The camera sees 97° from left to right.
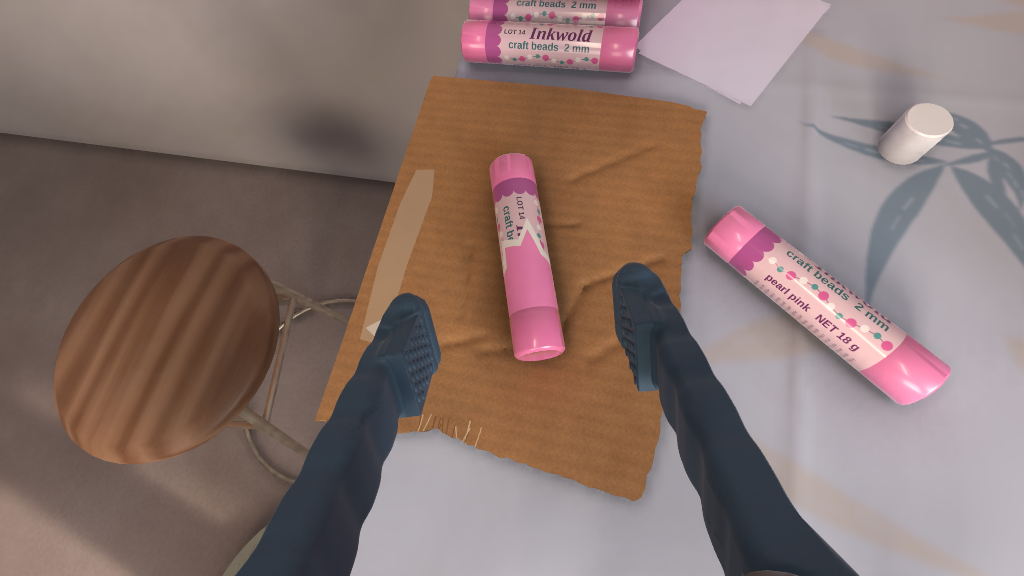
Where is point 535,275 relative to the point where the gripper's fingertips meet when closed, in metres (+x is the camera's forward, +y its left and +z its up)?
(0.054, -0.008, 0.018)

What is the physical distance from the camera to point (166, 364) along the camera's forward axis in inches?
21.34

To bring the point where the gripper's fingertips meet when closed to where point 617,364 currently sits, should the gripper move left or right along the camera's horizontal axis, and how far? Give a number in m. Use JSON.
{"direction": "right", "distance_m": 0.050}

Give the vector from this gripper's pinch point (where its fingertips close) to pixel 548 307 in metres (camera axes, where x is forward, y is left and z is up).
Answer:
(0.050, -0.014, 0.002)

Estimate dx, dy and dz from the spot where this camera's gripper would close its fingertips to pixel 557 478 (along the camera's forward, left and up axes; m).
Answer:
(0.047, -0.018, -0.082)

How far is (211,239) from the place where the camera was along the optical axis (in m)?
0.611

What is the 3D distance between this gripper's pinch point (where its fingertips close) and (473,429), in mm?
86

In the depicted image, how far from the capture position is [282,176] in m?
1.184

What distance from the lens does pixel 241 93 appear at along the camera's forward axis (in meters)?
0.920

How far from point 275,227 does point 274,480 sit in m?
0.592

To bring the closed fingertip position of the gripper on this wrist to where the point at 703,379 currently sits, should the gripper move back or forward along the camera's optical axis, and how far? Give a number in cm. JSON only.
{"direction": "back", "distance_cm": 6.6}

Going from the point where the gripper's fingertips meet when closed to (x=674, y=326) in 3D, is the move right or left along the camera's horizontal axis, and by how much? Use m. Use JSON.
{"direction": "right", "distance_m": 0.044}

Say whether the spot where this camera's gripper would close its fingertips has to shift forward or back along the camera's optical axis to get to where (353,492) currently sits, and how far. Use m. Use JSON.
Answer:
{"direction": "back", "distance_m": 0.069}

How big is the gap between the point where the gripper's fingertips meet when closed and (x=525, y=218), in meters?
0.082

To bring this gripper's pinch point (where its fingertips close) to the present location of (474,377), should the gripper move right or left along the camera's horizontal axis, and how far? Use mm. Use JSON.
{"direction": "left", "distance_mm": 24}

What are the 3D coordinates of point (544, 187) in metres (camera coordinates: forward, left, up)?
(0.277, -0.020, 0.061)

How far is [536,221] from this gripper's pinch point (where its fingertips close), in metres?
0.084

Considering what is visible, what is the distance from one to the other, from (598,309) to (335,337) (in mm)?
884

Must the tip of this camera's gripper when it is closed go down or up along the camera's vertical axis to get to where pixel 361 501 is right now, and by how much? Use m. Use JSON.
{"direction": "down", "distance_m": 0.040}

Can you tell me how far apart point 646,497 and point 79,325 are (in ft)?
2.362
